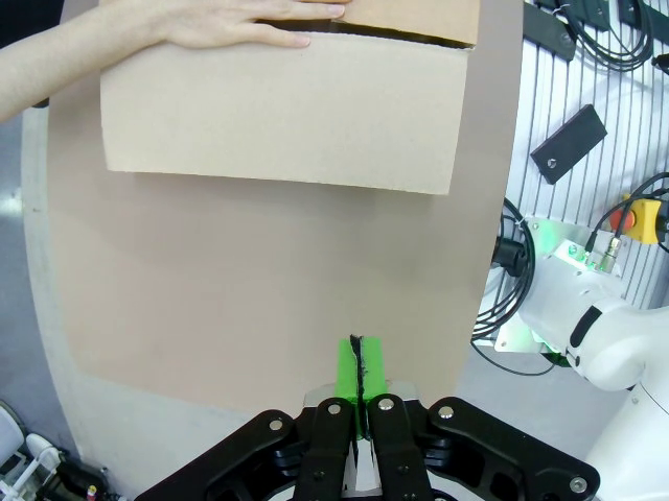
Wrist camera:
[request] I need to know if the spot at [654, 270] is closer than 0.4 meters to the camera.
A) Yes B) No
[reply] B
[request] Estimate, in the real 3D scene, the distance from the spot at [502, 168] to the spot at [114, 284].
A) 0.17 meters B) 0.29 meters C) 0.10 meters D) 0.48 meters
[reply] D
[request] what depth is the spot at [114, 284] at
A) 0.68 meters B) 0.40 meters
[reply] B
